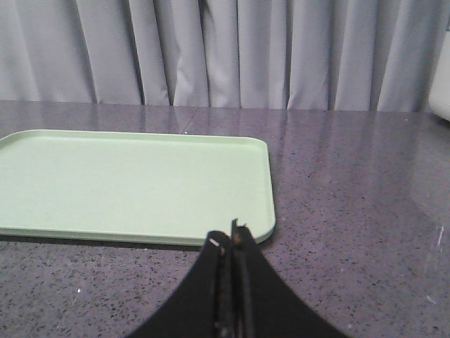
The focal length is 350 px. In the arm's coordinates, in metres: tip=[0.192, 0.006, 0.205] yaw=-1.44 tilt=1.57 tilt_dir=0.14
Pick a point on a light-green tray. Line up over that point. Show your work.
Light-green tray: pixel (134, 183)
Going straight down, the gripper lands: below the image
Gap right in the image ~ -0.108 m
Gap up in the image ~ 0.256 m
Image right, in the arm's axes = (cos(yaw), sin(yaw)) = (cos(-1.44), sin(-1.44)) = (0.130, -0.991)
Image up, in the arm's axes = (-sin(yaw), cos(yaw)) = (0.991, 0.130)
Move = gap right * image right + gap up * image up = -0.108 * (0.130, -0.991) + 0.256 * (0.991, 0.130) = (0.240, 0.140) m
New position = tip + move = (0.192, 0.006) + (0.240, 0.140) = (0.432, 0.146) m
Distance to move = sqrt(0.240**2 + 0.140**2) = 0.278 m
Lined up before moving (within 0.02 m)? 0.278 >= 0.02, so no
